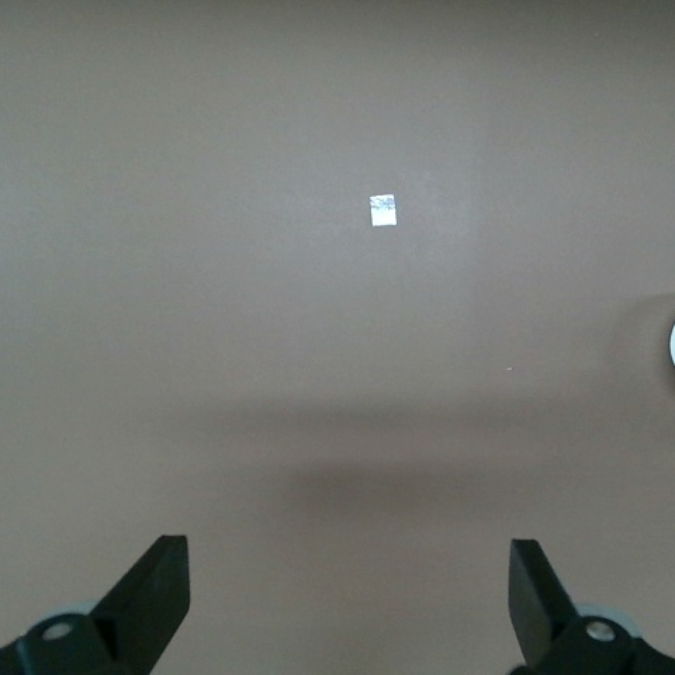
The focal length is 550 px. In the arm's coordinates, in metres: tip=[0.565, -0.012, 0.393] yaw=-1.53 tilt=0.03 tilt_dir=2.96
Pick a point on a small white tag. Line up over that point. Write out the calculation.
Small white tag: pixel (383, 204)
Going straight down, the gripper lands at: (378, 358)
Gap right in the picture ~ 0.007 m
Gap up in the picture ~ 0.155 m
Picture right, in the arm's axes = (cos(yaw), sin(yaw)) = (cos(-1.53), sin(-1.53)) = (0.041, -0.999)
Picture up, in the arm's axes = (-sin(yaw), cos(yaw)) = (0.999, 0.041)
Move = gap right * picture right + gap up * picture up = 0.007 * (0.041, -0.999) + 0.155 * (0.999, 0.041) = (0.155, -0.001) m
Goal = tip + move = (0.565, -0.012) + (0.155, -0.001) = (0.720, -0.013) m
Length of the move = sqrt(0.155**2 + (-0.001)**2) = 0.155 m
Already lined up (within 0.02 m)? 0.155 >= 0.02, so no
